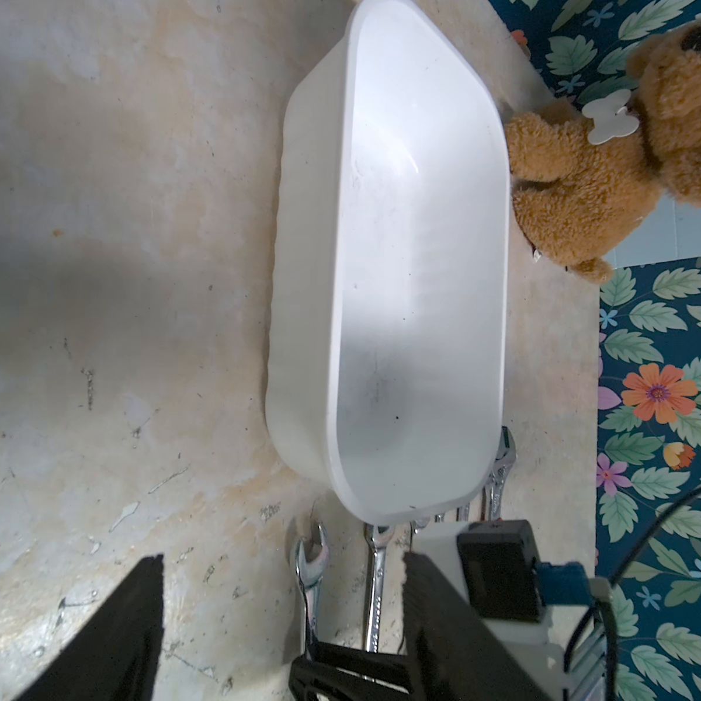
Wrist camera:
How far would the fingers have to move in a straight line to touch the wrench near (x=373, y=602)?
approximately 0.215 m
